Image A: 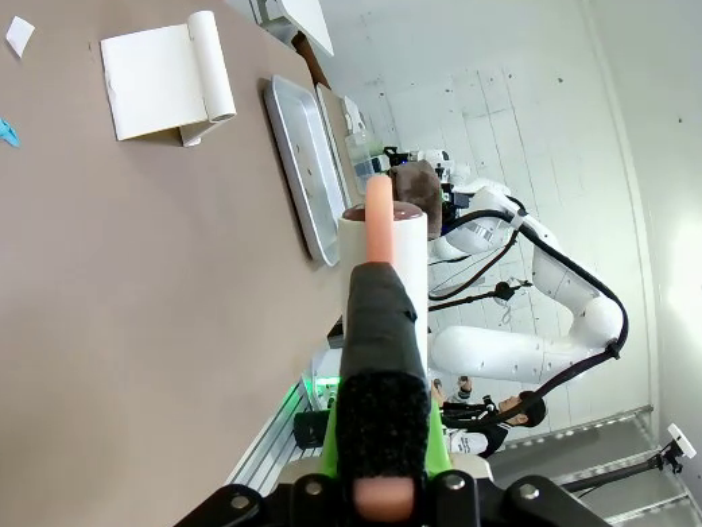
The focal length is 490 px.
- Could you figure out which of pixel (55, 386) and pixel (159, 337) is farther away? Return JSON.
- {"answer": "pixel (159, 337)"}
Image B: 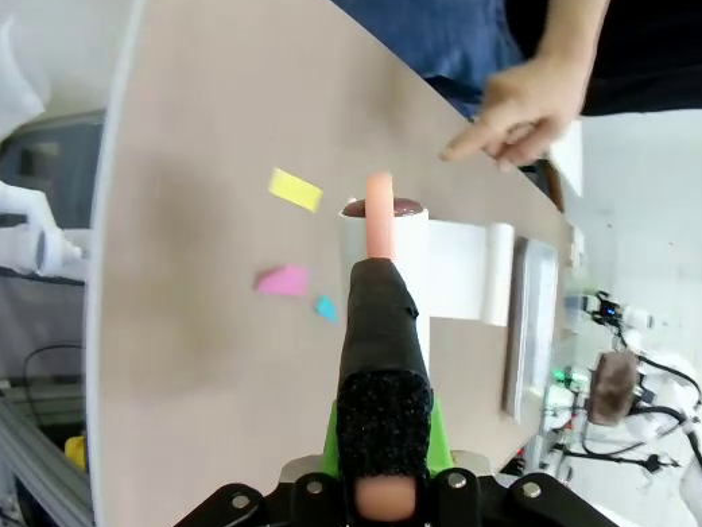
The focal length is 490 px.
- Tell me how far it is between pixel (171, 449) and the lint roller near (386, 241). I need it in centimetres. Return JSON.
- {"answer_cm": 19.4}
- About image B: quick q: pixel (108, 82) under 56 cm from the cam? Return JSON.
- {"answer": false}
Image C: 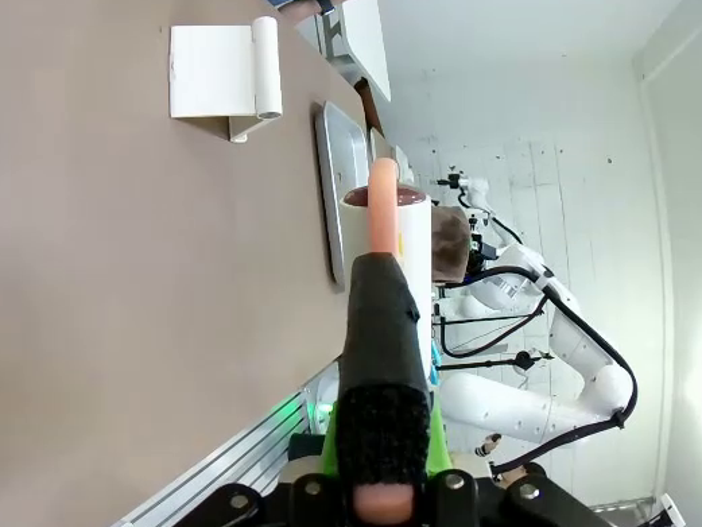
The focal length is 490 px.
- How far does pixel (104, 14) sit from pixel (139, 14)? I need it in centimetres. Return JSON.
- {"answer_cm": 5.4}
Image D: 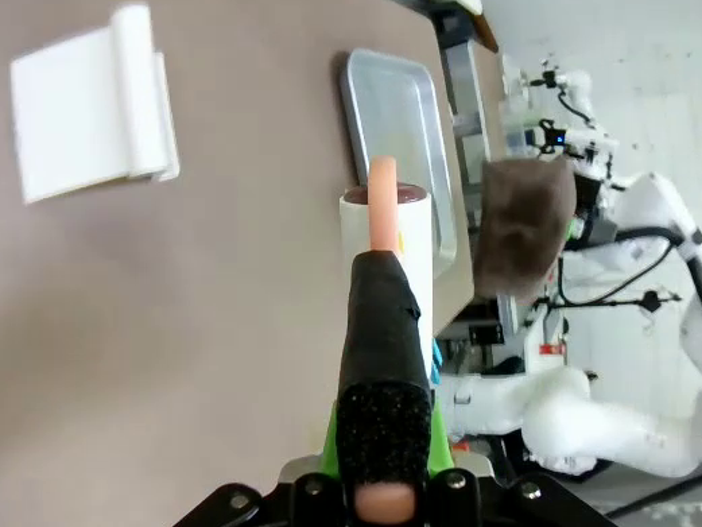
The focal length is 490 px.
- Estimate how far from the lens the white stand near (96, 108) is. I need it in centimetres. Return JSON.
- {"answer_cm": 27.9}
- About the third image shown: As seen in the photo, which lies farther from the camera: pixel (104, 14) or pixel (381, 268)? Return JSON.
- {"answer": "pixel (104, 14)"}
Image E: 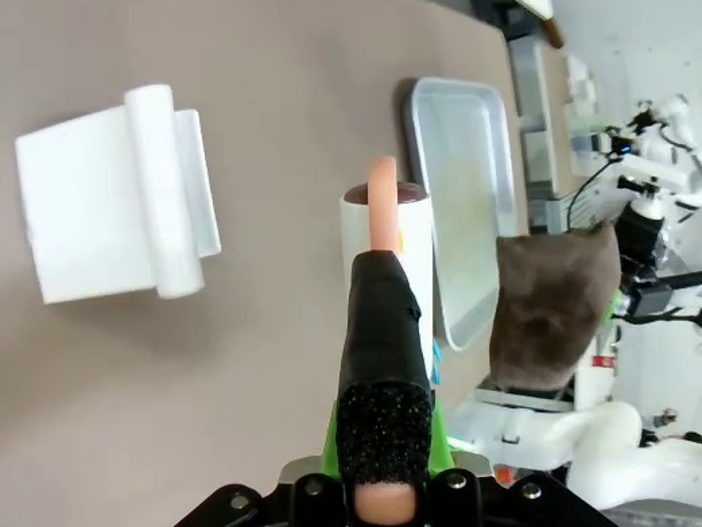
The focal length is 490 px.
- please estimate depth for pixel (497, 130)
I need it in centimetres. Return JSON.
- {"answer_cm": 77.5}
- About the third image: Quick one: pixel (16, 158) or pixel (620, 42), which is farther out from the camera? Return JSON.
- {"answer": "pixel (620, 42)"}
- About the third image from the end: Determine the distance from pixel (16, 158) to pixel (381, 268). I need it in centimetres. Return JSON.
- {"answer_cm": 26.3}
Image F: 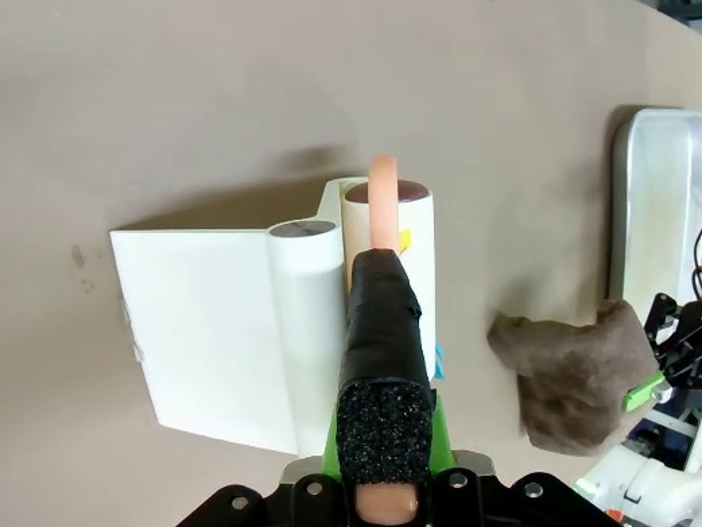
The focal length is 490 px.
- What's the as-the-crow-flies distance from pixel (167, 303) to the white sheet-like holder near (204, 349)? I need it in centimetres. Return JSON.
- {"answer_cm": 2.5}
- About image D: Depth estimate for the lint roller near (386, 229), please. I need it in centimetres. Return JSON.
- {"answer_cm": 18.0}
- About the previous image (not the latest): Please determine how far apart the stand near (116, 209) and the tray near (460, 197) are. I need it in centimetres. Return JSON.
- {"answer_cm": 52.9}
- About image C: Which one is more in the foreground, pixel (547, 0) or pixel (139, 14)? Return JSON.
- {"answer": "pixel (139, 14)"}
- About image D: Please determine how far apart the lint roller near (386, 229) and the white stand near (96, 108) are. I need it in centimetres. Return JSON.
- {"answer_cm": 22.2}
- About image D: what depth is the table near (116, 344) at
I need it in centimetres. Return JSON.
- {"answer_cm": 34.4}
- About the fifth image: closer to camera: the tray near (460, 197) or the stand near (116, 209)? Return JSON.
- {"answer": "stand"}
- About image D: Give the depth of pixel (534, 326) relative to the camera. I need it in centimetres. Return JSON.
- {"answer_cm": 210.5}
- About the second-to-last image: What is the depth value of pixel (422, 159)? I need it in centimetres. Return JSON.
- {"answer_cm": 55.5}
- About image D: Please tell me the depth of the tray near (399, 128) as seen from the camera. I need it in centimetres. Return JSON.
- {"answer_cm": 77.6}
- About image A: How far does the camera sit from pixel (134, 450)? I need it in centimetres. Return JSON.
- {"answer_cm": 32.8}
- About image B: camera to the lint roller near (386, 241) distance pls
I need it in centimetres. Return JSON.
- {"answer_cm": 19.4}
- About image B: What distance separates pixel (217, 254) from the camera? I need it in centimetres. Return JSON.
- {"answer_cm": 30.5}
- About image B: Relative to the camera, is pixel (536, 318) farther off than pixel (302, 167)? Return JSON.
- {"answer": true}
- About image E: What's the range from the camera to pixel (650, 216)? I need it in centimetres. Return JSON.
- {"answer_cm": 47.7}
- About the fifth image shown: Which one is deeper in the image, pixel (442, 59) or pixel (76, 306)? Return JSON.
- {"answer": "pixel (442, 59)"}
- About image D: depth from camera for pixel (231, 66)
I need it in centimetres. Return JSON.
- {"answer_cm": 46.1}
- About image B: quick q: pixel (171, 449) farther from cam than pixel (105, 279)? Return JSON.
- {"answer": true}
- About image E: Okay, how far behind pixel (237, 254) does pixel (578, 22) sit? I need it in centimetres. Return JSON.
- {"answer_cm": 252.0}
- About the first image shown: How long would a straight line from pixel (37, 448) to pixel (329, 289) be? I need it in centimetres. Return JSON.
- {"answer_cm": 71.2}
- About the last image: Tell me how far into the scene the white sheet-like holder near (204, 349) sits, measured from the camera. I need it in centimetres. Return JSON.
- {"answer_cm": 20.2}
